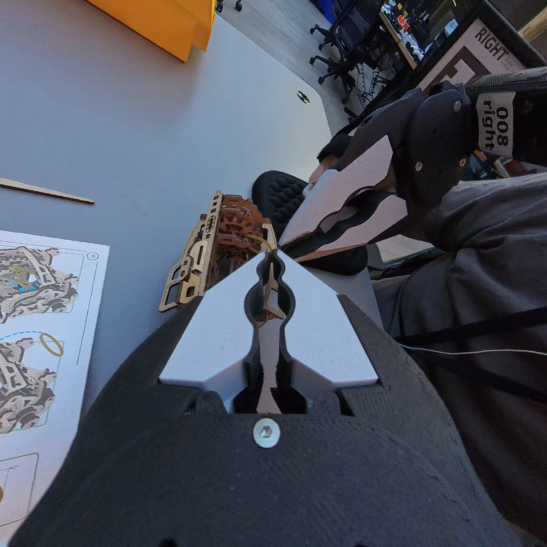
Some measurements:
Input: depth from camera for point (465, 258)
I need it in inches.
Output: 12.2 inches
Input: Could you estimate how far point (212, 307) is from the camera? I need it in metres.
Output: 0.090 metres
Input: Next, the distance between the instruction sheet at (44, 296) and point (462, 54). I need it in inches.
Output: 39.0 inches
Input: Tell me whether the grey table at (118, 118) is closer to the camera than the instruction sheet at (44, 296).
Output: no
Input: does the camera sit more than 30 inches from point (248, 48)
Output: no
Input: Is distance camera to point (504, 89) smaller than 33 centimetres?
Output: yes
